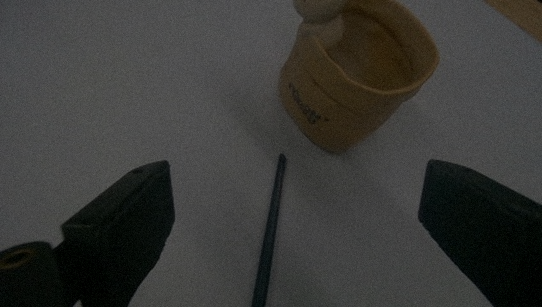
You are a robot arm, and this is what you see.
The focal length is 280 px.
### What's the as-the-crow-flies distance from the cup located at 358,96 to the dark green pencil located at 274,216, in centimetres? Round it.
9 centimeters.

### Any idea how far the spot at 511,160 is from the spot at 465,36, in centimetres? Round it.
13 centimeters.

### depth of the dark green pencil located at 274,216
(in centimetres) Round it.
18 centimeters.

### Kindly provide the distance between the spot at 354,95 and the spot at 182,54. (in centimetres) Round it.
16 centimeters.

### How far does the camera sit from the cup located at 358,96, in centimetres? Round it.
14 centimeters.

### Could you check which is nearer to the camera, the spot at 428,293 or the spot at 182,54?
The spot at 428,293.

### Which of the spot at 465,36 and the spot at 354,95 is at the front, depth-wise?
The spot at 354,95.

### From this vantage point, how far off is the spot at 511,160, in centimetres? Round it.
22 centimeters.

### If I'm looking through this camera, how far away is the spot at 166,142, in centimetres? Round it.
20 centimeters.

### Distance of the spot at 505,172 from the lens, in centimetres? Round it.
22 centimeters.

